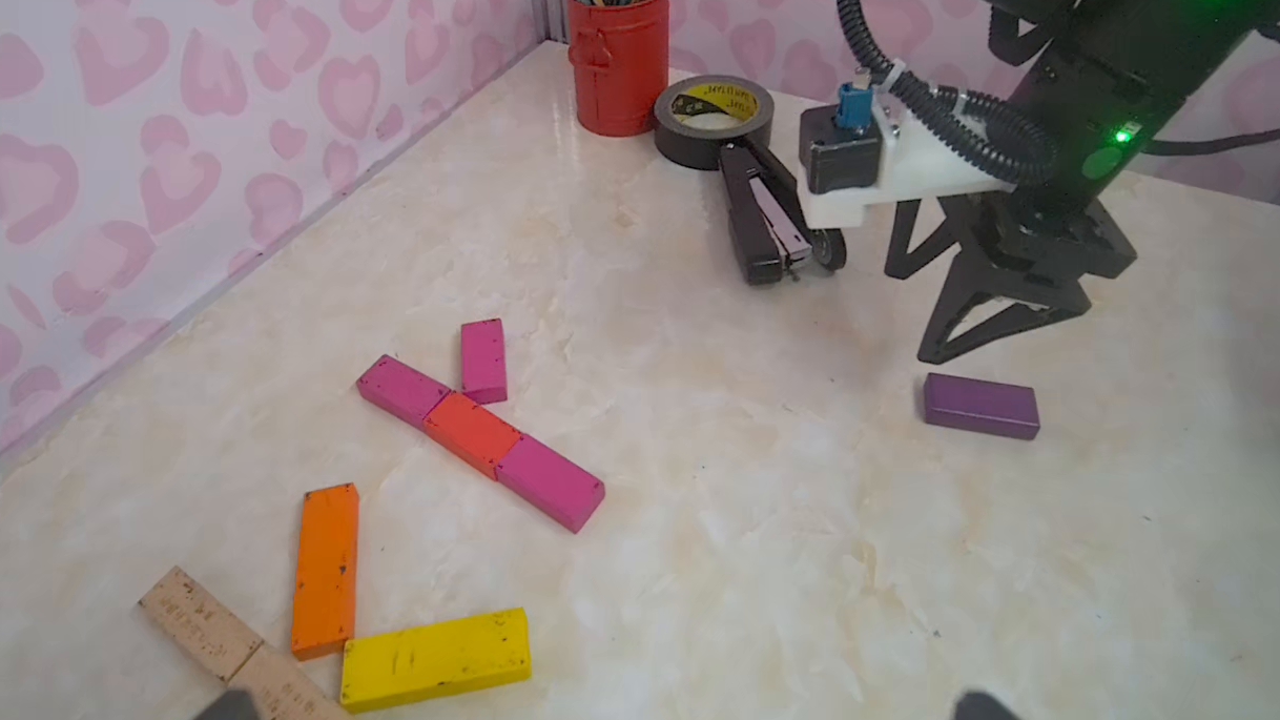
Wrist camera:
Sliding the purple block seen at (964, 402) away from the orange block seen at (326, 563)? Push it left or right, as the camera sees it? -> Right.
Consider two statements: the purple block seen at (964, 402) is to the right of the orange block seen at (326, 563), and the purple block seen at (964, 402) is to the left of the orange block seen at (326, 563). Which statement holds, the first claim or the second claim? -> The first claim.
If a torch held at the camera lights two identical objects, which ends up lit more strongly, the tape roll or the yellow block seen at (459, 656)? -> The yellow block.
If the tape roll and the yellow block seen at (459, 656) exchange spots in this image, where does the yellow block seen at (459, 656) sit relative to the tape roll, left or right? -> Right.
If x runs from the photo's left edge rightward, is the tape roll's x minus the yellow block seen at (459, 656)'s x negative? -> No.
